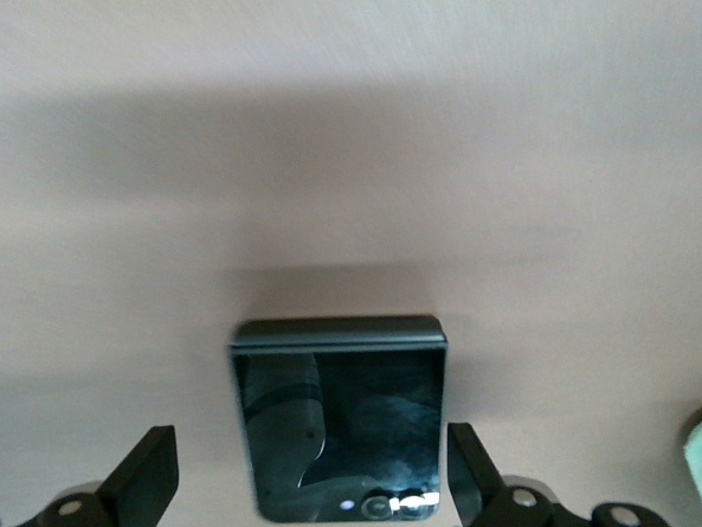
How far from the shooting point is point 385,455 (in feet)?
0.533

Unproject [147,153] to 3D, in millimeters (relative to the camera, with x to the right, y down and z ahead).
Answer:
(-62, -34, 138)

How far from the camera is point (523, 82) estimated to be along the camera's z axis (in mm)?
132

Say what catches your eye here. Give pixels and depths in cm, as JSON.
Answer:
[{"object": "phone", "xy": [342, 417], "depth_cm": 15.7}]

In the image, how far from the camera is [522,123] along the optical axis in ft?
0.446

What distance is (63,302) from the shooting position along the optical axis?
0.156 m

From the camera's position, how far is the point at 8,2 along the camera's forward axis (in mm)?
124

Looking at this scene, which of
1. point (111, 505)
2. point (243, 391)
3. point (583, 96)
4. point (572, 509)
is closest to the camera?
point (111, 505)

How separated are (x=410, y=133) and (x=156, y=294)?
99 mm

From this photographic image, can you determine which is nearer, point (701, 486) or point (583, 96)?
point (583, 96)

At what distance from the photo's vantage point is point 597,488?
0.611ft

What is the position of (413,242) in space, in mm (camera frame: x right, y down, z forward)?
(20, -7, 149)

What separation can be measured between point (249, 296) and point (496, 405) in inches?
3.93

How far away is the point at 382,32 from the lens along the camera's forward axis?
12.7cm

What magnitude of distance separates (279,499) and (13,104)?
159 mm

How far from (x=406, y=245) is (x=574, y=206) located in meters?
0.054

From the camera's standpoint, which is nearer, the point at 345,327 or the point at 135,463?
the point at 135,463

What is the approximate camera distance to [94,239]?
0.148 m
